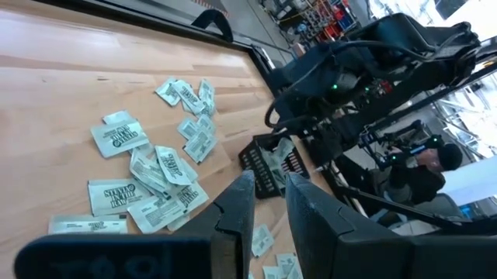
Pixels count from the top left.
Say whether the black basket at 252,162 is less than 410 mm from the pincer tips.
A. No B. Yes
B
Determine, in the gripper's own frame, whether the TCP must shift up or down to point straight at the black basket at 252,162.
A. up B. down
B
